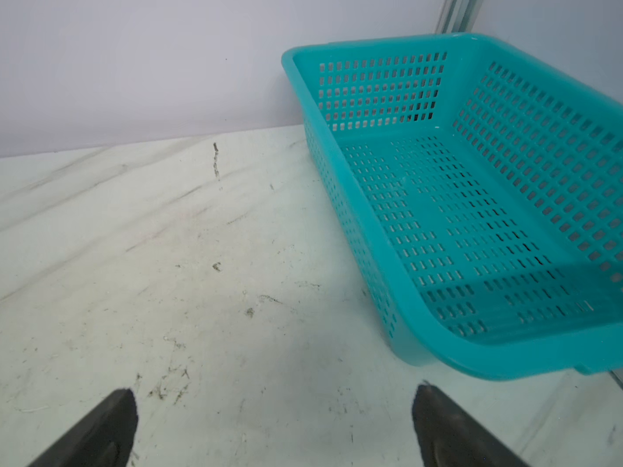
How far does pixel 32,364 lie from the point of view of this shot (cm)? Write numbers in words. twenty centimetres
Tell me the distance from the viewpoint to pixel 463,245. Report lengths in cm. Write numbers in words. thirty-one centimetres
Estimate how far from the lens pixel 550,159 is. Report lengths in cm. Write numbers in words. thirty-three centimetres
